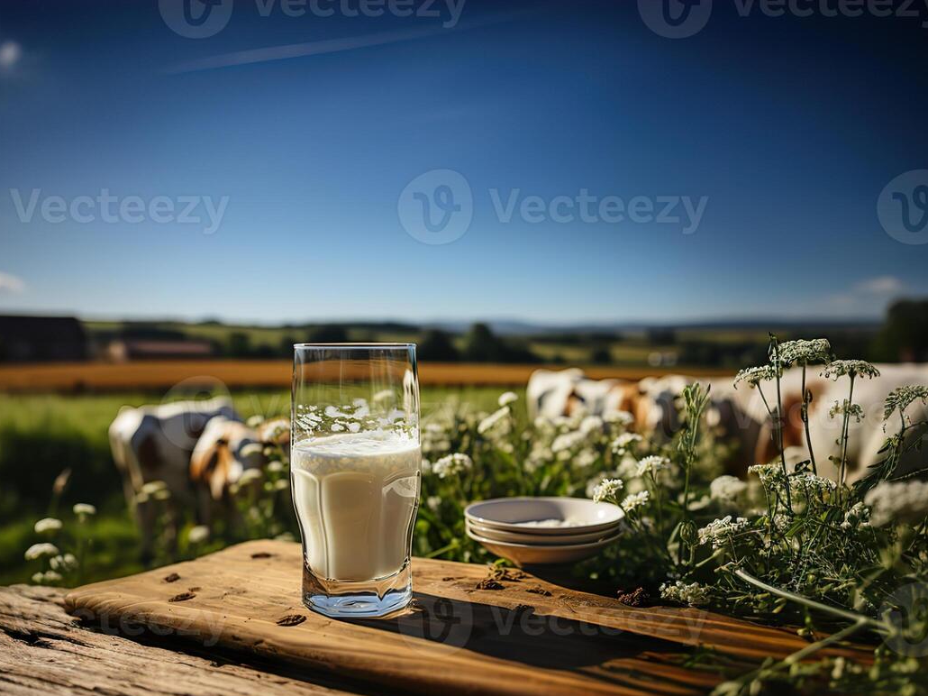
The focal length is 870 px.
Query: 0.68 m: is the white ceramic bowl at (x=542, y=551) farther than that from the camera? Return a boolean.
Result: false
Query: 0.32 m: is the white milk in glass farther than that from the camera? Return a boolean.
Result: true
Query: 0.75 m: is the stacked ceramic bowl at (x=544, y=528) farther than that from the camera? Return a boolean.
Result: false
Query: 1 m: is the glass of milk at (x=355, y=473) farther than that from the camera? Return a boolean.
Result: false
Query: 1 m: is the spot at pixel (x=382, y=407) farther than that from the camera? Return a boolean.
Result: false
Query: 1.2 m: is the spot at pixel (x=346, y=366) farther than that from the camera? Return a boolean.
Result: false
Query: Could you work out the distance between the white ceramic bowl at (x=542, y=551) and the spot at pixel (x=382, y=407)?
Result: 0.134 m
